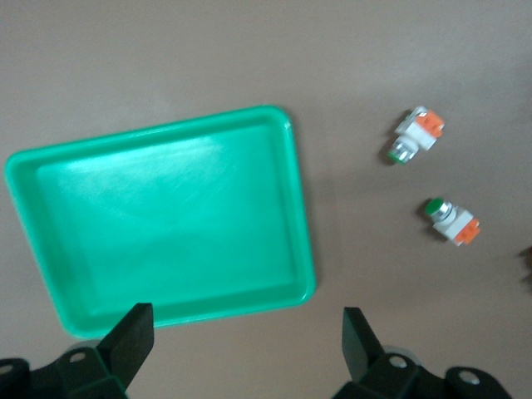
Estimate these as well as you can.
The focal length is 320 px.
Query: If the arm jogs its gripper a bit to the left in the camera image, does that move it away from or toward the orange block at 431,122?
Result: away from
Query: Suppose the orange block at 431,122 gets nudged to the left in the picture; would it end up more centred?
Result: yes
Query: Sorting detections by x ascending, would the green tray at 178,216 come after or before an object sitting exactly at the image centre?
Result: before
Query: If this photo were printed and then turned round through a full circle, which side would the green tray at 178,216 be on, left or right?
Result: left
